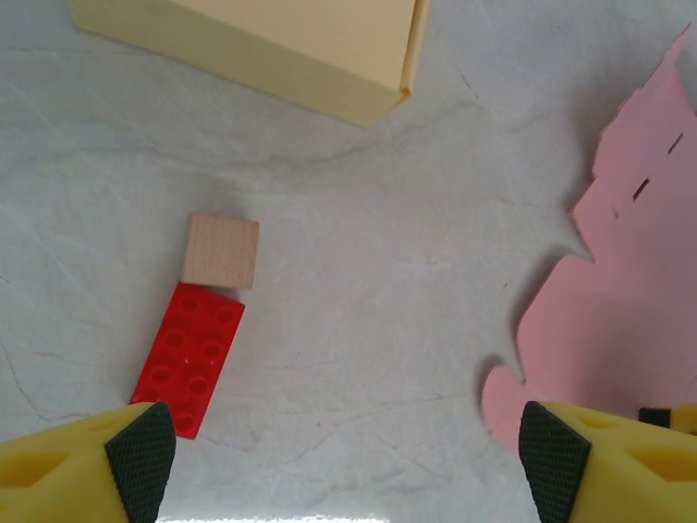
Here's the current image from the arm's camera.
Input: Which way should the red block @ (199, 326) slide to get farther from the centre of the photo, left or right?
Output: Left.
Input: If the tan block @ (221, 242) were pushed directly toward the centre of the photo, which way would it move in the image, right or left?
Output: Right.
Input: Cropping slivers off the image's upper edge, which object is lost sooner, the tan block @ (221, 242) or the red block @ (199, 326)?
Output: The tan block.
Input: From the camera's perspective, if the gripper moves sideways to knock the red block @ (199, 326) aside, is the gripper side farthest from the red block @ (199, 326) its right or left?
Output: Right.
